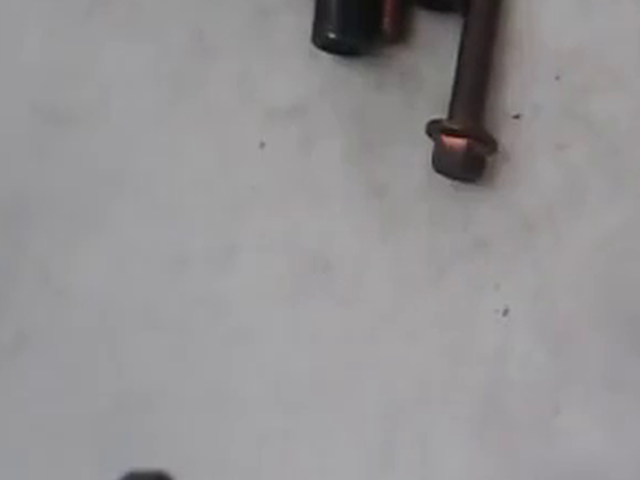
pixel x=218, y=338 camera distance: 27.0 centimetres
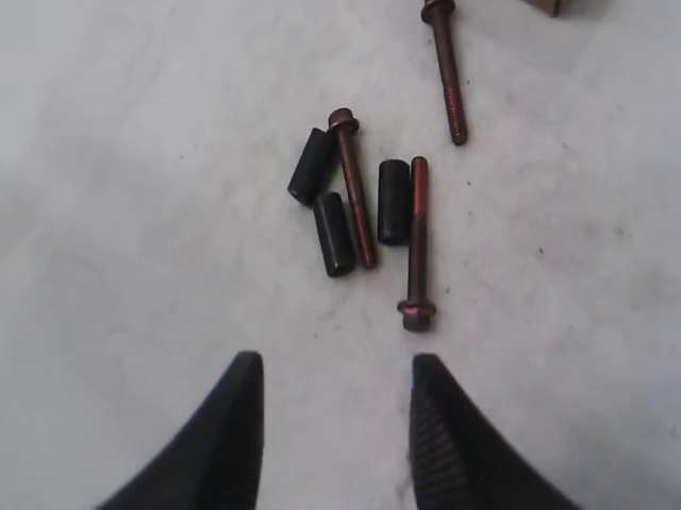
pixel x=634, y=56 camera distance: 25.2 centimetres
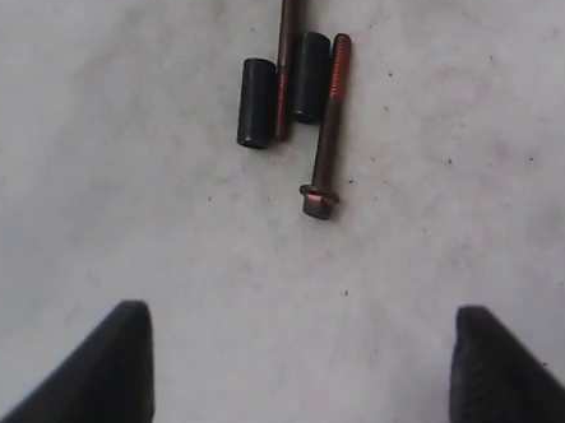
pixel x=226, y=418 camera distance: 28.3 centimetres
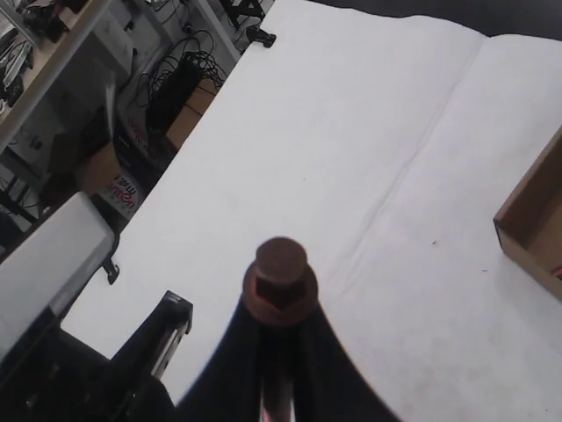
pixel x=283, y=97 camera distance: 60.2 centimetres
